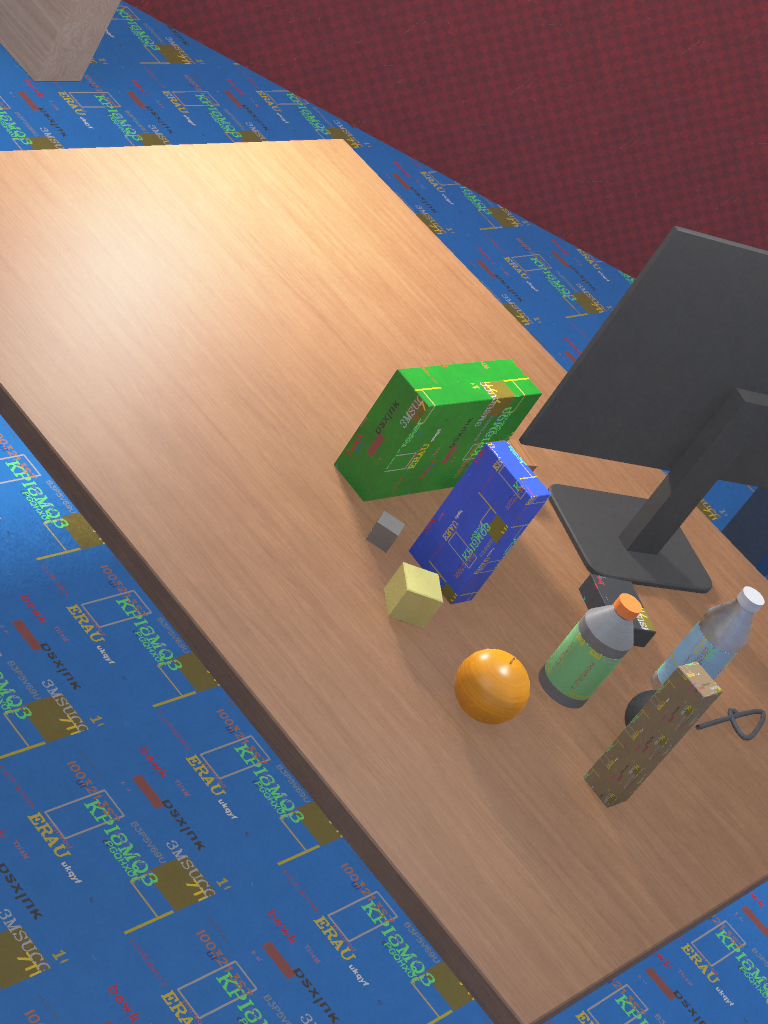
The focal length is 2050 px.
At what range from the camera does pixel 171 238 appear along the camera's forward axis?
8.859 feet

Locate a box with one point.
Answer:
(479, 521)

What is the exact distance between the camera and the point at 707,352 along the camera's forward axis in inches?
98.12

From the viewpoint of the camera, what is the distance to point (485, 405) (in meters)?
2.483

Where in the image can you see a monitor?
(666,406)

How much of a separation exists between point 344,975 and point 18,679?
659mm

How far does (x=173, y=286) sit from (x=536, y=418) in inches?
19.84

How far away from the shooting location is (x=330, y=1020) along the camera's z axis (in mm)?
2920

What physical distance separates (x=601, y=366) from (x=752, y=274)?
0.677 feet

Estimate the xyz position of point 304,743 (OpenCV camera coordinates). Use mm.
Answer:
(-81, 237, 2104)

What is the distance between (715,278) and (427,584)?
19.46 inches

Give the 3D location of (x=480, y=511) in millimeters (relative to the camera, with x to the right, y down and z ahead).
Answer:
(111, -1, 2370)

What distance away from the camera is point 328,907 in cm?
308.2

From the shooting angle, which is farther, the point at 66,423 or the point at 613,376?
the point at 613,376

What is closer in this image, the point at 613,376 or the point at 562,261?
the point at 613,376

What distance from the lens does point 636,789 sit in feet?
7.538

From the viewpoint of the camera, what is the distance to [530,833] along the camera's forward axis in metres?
2.183

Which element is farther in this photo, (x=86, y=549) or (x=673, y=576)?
(x=86, y=549)

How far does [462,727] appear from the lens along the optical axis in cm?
225.7
